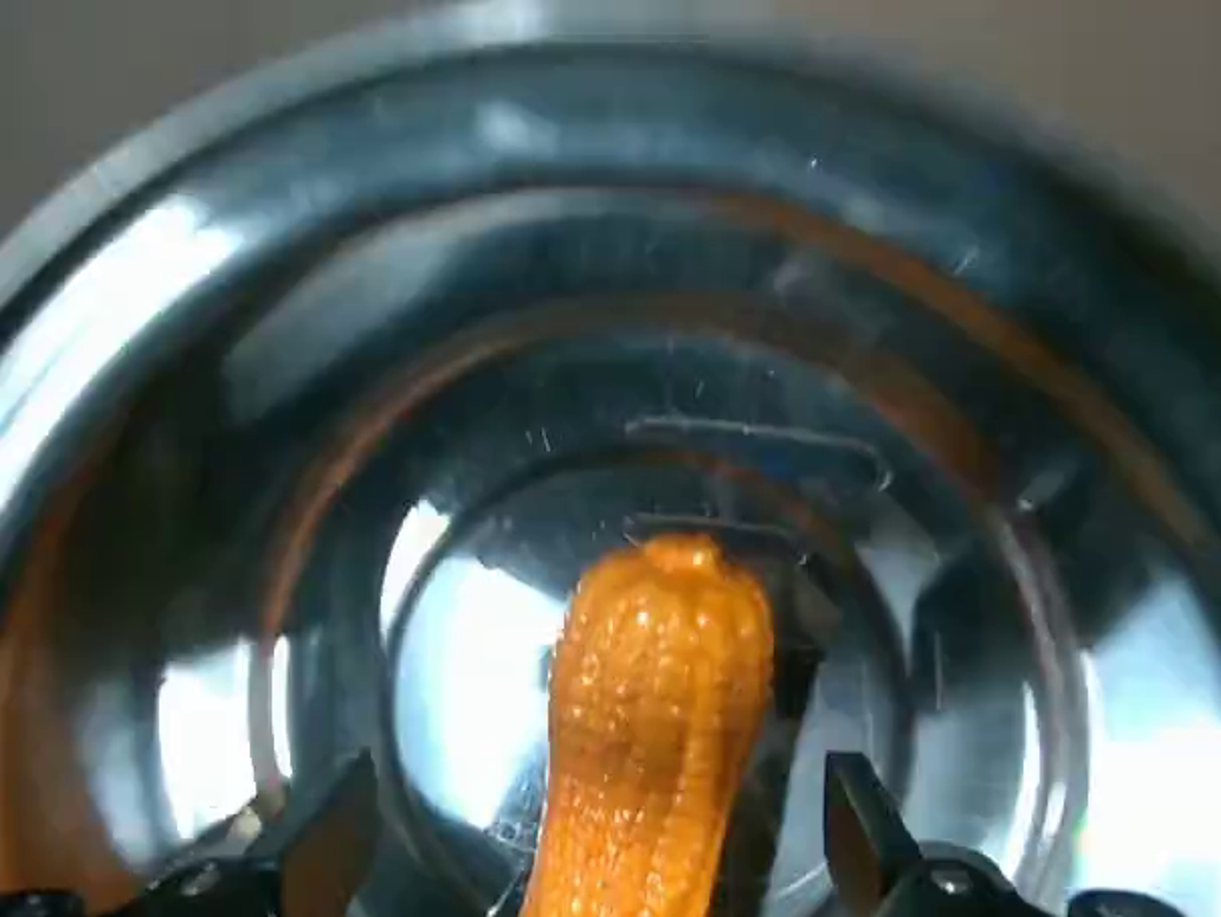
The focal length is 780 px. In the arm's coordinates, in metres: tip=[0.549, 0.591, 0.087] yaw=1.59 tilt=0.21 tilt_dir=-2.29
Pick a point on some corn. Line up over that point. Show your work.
Corn: pixel (653, 684)
Spot straight below the gripper: (605, 759)
Offset right in the image ≈ 0.010 m
Offset up in the image ≈ 0.016 m
Image right, in the arm's axes = (cos(yaw), sin(yaw)) = (cos(1.59), sin(1.59)) = (-0.019, 1.000)
Image up, in the arm's axes = (-sin(yaw), cos(yaw)) = (-1.000, -0.019)
Move = offset right × image right + offset up × image up = 0.010 × (-0.019, 1.000) + 0.016 × (-1.000, -0.019) = (-0.016, 0.010) m
New position = tip + move = (0.549, 0.591) + (-0.016, 0.010) = (0.533, 0.601) m
Distance to move = √((-0.016)² + 0.010²) = 0.019 m
Lined up already (within 0.02 m)? 0.019 < 0.02, so yes
